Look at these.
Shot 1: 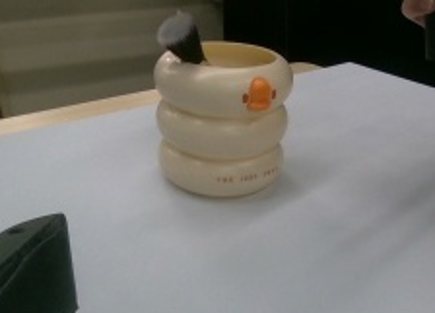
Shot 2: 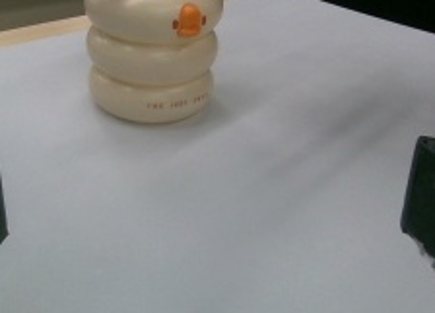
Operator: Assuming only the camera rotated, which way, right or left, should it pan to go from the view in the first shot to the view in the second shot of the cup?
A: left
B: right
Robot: B
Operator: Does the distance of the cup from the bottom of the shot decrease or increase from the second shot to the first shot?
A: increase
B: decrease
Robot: B
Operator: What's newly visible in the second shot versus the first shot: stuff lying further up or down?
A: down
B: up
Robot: A
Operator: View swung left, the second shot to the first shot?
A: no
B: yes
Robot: B
